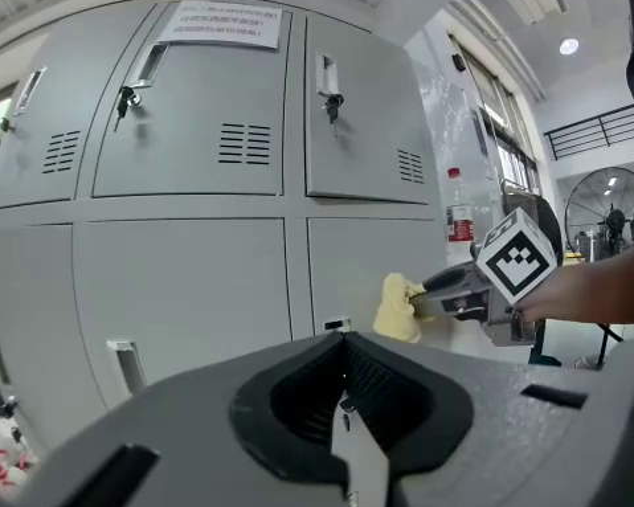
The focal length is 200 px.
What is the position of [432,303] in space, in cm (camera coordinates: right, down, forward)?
(15.1, 7.0, 23.8)

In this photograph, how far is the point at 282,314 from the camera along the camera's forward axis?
0.264 meters

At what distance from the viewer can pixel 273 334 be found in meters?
0.260

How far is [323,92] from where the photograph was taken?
0.264 meters

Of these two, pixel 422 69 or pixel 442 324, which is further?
pixel 422 69

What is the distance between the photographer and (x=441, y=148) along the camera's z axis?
48.1 centimetres

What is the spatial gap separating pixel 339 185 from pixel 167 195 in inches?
9.11

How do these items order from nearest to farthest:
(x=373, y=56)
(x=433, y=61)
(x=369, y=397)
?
(x=369, y=397), (x=373, y=56), (x=433, y=61)

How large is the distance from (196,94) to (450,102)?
2.633 feet

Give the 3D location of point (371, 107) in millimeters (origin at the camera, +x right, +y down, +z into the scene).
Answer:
(95, -267, 303)

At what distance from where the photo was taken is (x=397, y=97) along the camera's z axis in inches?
12.90

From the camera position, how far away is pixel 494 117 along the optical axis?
1.936 metres

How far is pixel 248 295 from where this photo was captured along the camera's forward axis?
0.251 meters

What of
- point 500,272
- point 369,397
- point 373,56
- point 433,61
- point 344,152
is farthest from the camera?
point 433,61

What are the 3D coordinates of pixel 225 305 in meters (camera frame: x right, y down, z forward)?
(-0.115, 0.065, 0.242)

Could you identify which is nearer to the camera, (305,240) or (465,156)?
(305,240)

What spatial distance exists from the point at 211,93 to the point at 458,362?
0.384m

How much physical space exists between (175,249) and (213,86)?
24.0 centimetres

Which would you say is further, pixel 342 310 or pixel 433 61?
pixel 433 61

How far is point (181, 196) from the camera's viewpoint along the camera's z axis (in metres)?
0.222

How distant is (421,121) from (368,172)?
22.9cm

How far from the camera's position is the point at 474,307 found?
7.96 inches

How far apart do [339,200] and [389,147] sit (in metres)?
0.150
